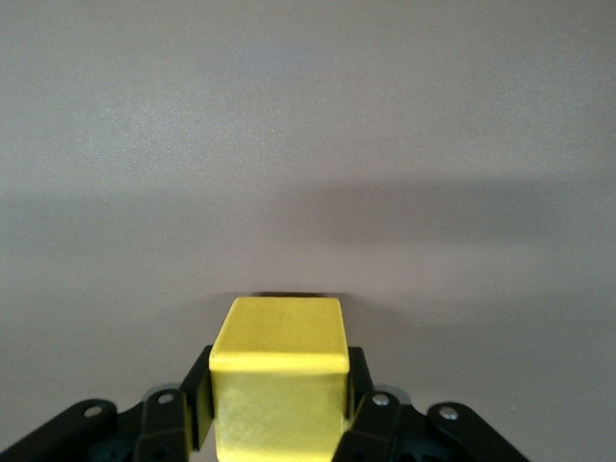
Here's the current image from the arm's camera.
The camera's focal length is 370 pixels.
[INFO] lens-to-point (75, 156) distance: 18.1 cm
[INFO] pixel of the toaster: not in frame
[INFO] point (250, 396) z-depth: 13.2 cm
